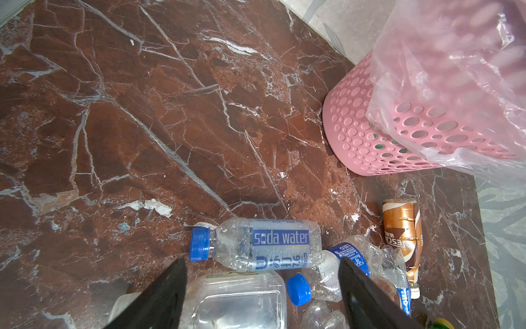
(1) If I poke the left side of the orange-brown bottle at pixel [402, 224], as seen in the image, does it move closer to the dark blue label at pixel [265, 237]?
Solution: no
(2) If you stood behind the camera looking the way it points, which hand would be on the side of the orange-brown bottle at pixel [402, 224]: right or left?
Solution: right
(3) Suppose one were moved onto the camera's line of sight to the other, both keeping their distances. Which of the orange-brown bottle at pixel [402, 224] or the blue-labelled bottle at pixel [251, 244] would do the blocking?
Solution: the blue-labelled bottle
